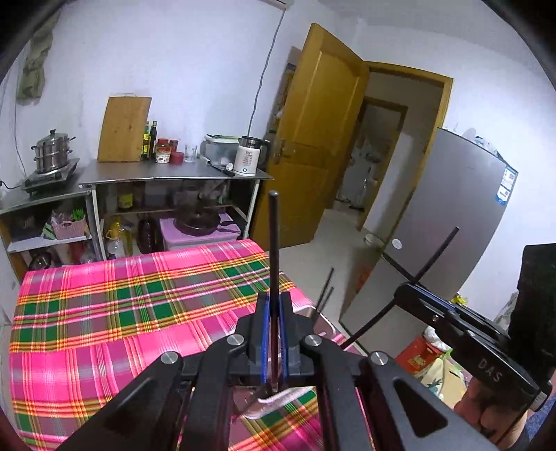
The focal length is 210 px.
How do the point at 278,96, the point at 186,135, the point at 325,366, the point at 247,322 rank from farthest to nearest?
the point at 278,96 → the point at 186,135 → the point at 247,322 → the point at 325,366

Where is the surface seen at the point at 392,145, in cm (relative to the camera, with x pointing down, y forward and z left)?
(-132.3, 237.4, -159.6)

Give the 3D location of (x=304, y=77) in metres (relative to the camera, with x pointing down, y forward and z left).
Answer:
(-1.133, 1.133, -0.198)

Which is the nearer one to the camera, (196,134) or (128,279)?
(128,279)

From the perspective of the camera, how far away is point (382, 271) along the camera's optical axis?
1111 millimetres

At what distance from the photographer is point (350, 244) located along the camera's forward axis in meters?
2.57

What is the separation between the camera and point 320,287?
1716 millimetres

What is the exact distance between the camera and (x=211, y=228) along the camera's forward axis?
133.5cm

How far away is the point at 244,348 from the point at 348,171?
3.78 metres

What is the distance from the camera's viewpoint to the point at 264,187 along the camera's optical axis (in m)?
1.52

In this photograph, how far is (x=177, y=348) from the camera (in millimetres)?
323

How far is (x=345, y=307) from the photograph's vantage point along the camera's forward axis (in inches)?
62.03

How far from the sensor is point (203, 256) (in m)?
0.57

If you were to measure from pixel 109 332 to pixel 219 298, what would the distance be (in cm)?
26.0

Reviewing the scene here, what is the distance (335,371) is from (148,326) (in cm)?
40.1

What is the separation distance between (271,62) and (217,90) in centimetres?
52.2

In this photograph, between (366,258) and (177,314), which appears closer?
(177,314)
